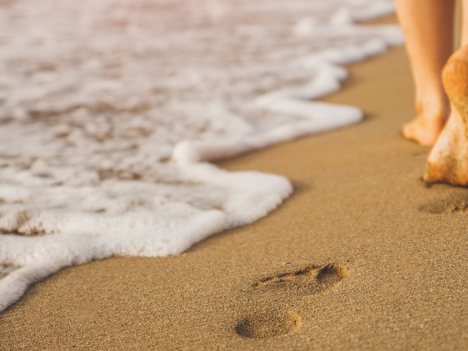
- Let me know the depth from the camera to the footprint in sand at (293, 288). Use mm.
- 873 millimetres.
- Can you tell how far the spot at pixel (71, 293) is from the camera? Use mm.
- 912 millimetres.
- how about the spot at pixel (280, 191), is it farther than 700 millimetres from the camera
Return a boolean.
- True
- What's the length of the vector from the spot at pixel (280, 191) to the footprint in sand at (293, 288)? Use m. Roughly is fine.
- 0.27 metres.
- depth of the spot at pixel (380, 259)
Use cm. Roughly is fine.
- 89 centimetres.
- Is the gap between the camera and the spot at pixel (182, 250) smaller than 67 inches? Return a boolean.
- True
